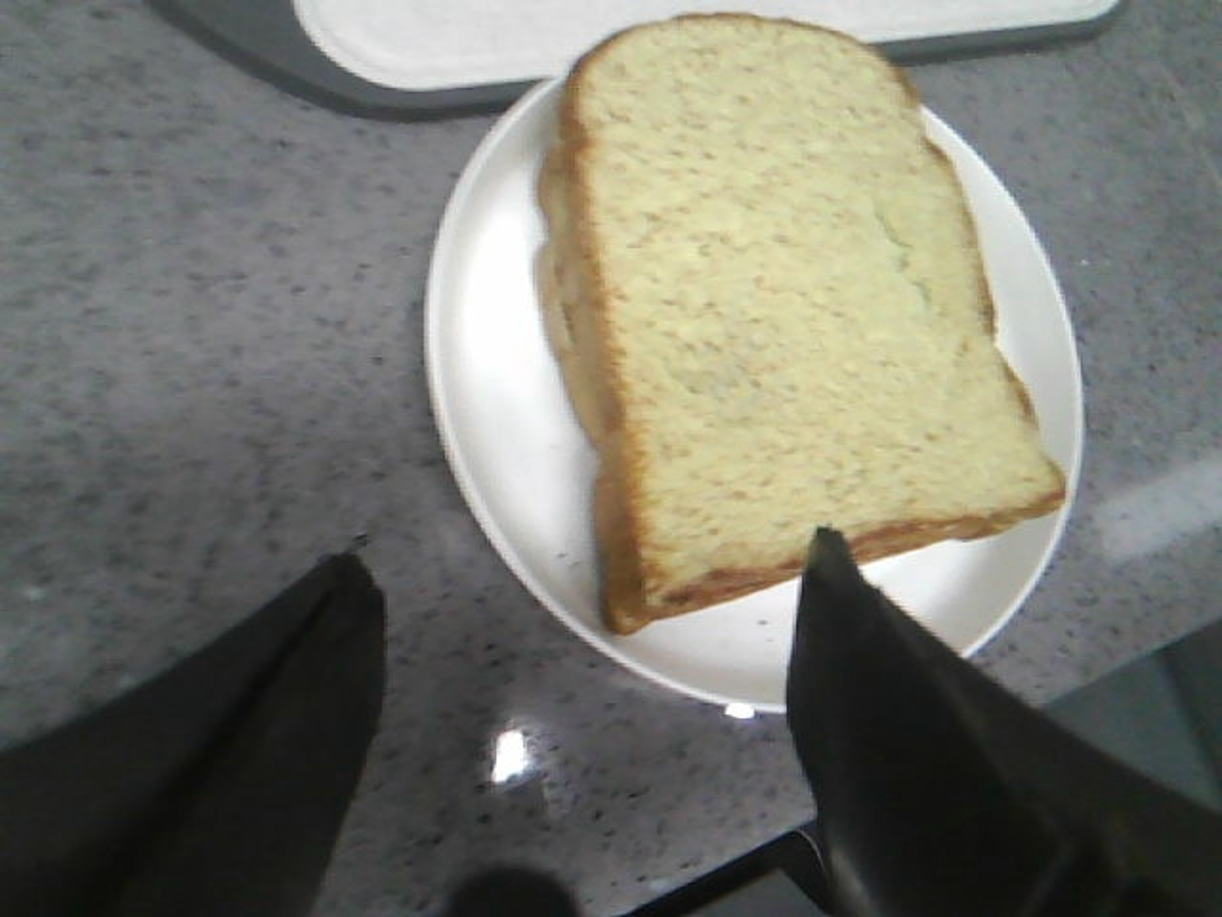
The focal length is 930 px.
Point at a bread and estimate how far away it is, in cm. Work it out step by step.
Location: (783, 306)
Edge pixels: (556, 351), (976, 237)
Span in the image = √((976 - 556)² + (351 - 237)²) = 435 px
True span ≈ 11.4 cm
Distance = focal length × true span / span in the image = 930 × 11.4 / 435 = 24.4 cm
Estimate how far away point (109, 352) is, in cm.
21.2
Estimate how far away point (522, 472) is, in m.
0.229
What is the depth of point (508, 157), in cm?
24.0
